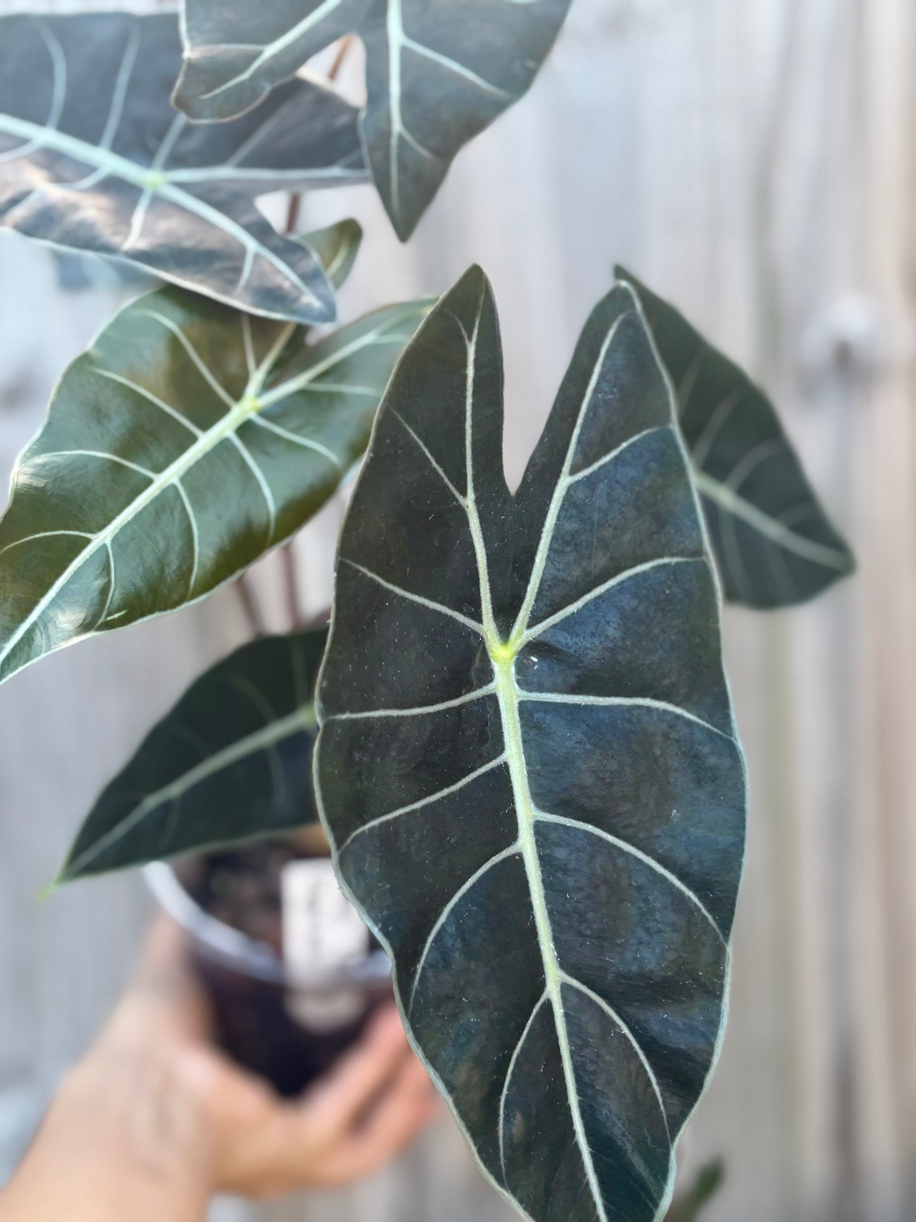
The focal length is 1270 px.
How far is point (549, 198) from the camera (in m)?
0.520
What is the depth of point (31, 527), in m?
0.312
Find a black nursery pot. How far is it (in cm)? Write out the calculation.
Pixel: (269, 988)
Edge pixels: (144, 871), (340, 1053)
Size in the image = √((340 - 144)² + (1053 - 871)²) = 267 px
Physical size ≈ 10.7 cm
Distance = focal length × physical size / size in the image = 1270 × 10.7 / 267 = 50.9 cm
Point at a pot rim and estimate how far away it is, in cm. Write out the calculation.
Pixel: (251, 950)
Edge pixels: (142, 871), (383, 984)
Size in the image = √((383 - 142)² + (984 - 871)²) = 266 px
Physical size ≈ 10.3 cm
Distance = focal length × physical size / size in the image = 1270 × 10.3 / 266 = 49.2 cm
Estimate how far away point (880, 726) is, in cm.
58.0
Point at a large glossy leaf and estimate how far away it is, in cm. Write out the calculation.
Pixel: (747, 473)
Edge pixels: (622, 267), (805, 600)
Size in the image = √((805 - 622)² + (600 - 267)²) = 380 px
Physical size ≈ 12.7 cm
Distance = focal length × physical size / size in the image = 1270 × 12.7 / 380 = 42.4 cm
